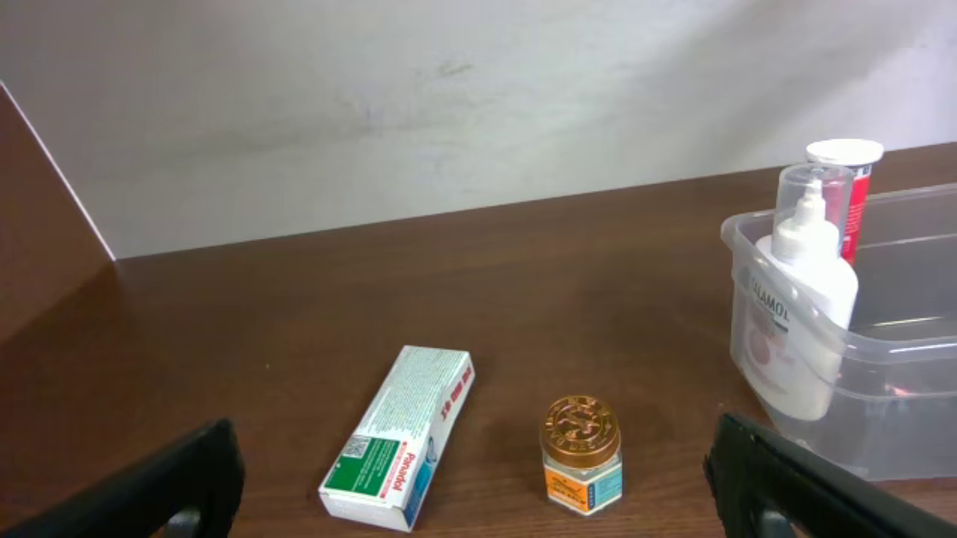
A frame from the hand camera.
Relative to my gripper, is the box at (374, 487) on the left or the right?
Answer: Left
What lateral offset do the fingertips have to make up to be aligned with the small gold-lidded jar?
Answer: 4.9 cm right
In the image seen by the wrist camera, must the arm shift upward or downward to aim at the box at (374, 487)?
Answer: Down
From the fingertips, how far forward (along the gripper axis) is the box at (374, 487)?
Answer: 10.5 cm
